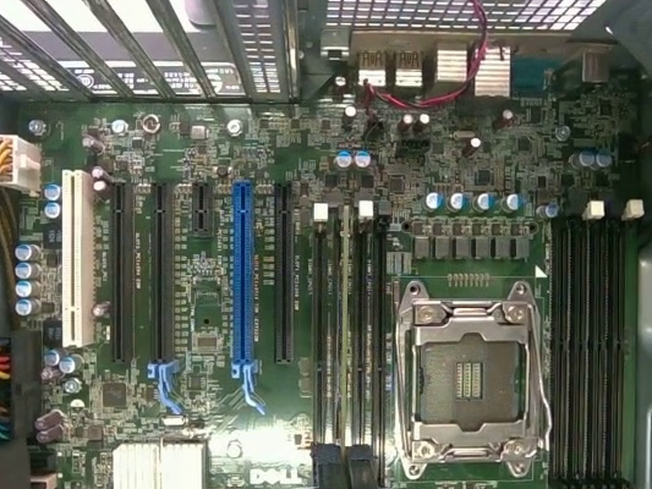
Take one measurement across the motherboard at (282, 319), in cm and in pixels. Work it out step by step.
True span: about 31.7 cm
Edge pixels: (24, 323), (635, 315)
Span in pixels = sqrt((635 - 24)^2 + (323 - 315)^2) = 611 px
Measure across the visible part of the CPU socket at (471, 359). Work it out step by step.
True span: about 8.3 cm
Edge pixels: (470, 300), (474, 461)
Span in pixels = sqrt((474 - 470)^2 + (461 - 300)^2) = 161 px
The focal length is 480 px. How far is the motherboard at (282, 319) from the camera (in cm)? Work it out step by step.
Distance from the camera = focal length * true span / span in pixels = 480 * 31.7 / 611 = 24.9 cm
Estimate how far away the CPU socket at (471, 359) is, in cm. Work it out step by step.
Distance from the camera = focal length * true span / span in pixels = 480 * 8.3 / 161 = 24.7 cm
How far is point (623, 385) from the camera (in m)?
0.249
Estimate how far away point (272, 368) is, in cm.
24.7
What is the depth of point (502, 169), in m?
0.249
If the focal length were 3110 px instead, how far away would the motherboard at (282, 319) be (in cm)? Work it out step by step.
Distance from the camera = focal length * true span / span in pixels = 3110 * 31.7 / 611 = 161.4 cm
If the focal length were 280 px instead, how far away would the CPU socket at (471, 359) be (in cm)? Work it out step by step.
Distance from the camera = focal length * true span / span in pixels = 280 * 8.3 / 161 = 14.4 cm
